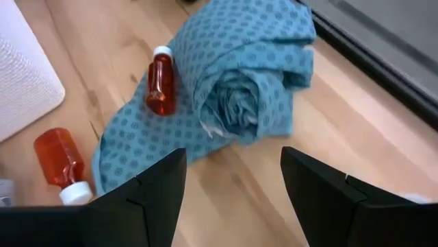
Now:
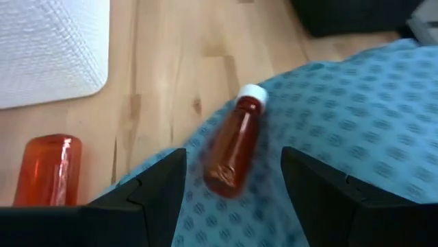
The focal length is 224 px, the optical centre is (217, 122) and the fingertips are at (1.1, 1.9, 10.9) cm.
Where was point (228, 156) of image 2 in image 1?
[156, 87]
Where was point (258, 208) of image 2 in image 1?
[189, 110]
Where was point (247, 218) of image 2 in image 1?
[185, 117]
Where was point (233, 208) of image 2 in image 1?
[175, 118]
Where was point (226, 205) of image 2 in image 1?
[171, 118]
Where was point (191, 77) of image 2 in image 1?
[121, 63]
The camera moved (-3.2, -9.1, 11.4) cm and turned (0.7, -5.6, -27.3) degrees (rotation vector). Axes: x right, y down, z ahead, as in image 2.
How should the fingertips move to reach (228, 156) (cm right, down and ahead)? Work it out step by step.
In image 1: (156, 87)
Lens distortion: small
Corrected for the turn = (156, 87) rotated by (-0.7, 5.6, 27.3) degrees = (200, 72)
Parallax in y = 72 − 156 = -84 px
Pixels from centre = 72 − 122 = -50 px
Depth = (focal length × move down − pixels from centre × move ahead) ÷ parallax = (224 × (-9.1) − (-50) × 11.4) ÷ (-84) = (-2038.4 − (-570)) ÷ (-84) = -1468.4 ÷ (-84) = 17.5 cm
Right of the camera = (x − centre x) × depth ÷ focal length = (228 − 217) × 17.5 ÷ 224 = 0.9 cm
Down from the camera = (y − centre y) × depth ÷ focal length = (156 − 122) × 17.5 ÷ 224 = 2.7 cm
Offset = (right, down, depth) − fingertips = (0.9, 2.7, 17.5) − (1.1, 1.9, 10.9) = (-0.2, 0.8, 6.6) cm
Is that point where the fingertips would close? no
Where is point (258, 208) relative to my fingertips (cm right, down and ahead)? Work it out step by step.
In image 1: (189, 110)
Lens distortion: small
Corrected for the turn = (189, 110) rotated by (-0.7, 5.6, 27.3) degrees = (218, 106)
Parallax in y = 106 − 208 = -102 px
Pixels from centre = 106 − 122 = -16 px
Depth = (focal length × move down − pixels from centre × move ahead) ÷ parallax = (224 × (-9.1) − (-16) × 11.4) ÷ (-102) = (-2038.4 − (-182.4)) ÷ (-102) = -1856 ÷ (-102) = 18.2 cm
Right of the camera = (x − centre x) × depth ÷ focal length = (258 − 217) × 18.2 ÷ 224 = 3.3 cm
Down from the camera = (y − centre y) × depth ÷ focal length = (208 − 122) × 18.2 ÷ 224 = 7.0 cm
Offset = (right, down, depth) − fingertips = (3.3, 7.0, 18.2) − (1.1, 1.9, 10.9) = (2.2, 5.1, 7.3) cm
Is that point where the fingertips would close? no
